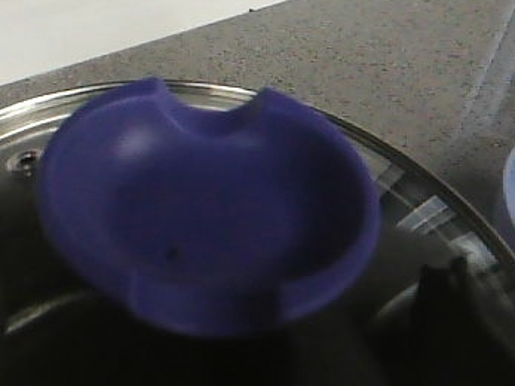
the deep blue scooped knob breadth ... 6 cm
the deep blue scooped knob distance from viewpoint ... 14 cm
